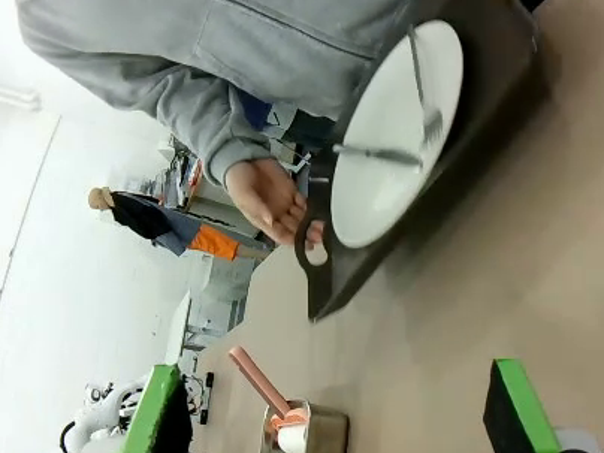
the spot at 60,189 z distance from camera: 510 cm
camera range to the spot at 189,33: 63 cm
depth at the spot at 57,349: 474 cm
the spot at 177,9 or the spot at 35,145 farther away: the spot at 35,145
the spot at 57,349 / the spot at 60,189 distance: 157 cm
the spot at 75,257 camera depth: 501 cm
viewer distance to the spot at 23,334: 461 cm
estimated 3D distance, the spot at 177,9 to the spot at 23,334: 489 cm
